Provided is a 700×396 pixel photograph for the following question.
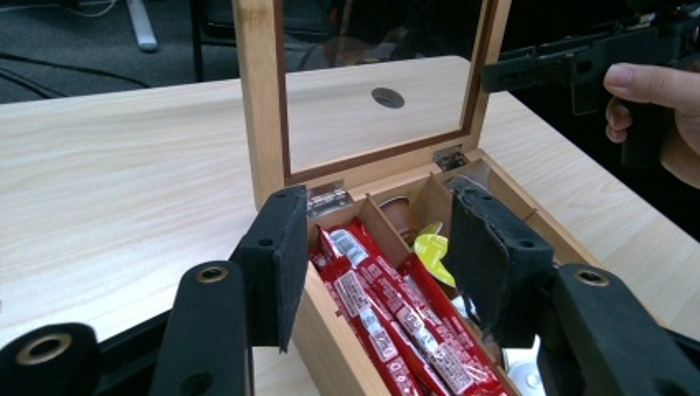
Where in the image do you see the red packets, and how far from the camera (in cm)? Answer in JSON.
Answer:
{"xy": [397, 315], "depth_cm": 22.0}

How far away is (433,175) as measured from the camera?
307 millimetres

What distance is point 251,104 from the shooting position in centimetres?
20.0

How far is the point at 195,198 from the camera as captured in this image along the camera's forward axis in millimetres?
320

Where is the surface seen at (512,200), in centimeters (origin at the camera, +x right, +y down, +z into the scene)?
(14.8, 0.2, 32.6)

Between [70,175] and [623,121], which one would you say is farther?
[70,175]

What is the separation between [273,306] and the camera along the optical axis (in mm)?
78

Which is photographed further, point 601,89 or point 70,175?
point 70,175

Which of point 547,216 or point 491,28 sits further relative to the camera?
point 547,216

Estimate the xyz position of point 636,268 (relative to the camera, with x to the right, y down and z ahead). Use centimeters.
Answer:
(32.8, 8.0, 40.7)

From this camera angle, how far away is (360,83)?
0.852 feet

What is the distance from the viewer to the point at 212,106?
40.7cm

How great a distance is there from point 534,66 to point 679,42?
8.1 cm

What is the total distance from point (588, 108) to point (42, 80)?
5.204 ft

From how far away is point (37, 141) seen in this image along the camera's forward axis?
318 millimetres

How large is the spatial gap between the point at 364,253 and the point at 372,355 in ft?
0.228

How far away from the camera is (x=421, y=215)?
1.053 feet

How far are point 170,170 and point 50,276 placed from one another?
124 mm
